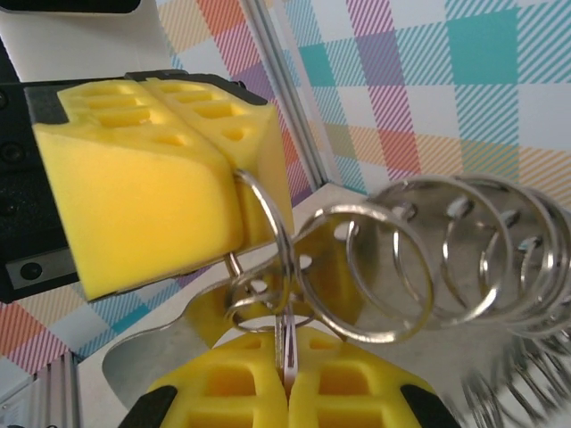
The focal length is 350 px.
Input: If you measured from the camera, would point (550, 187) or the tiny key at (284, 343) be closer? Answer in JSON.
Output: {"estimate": "tiny key at (284, 343)"}
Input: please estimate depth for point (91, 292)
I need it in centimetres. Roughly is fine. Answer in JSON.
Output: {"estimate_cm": 6}
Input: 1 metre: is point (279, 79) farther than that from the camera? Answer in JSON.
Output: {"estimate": false}
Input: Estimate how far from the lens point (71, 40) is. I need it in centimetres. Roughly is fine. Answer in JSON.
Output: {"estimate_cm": 11}
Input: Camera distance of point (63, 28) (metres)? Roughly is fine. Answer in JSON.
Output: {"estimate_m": 0.10}
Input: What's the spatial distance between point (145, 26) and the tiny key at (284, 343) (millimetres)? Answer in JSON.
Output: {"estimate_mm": 107}
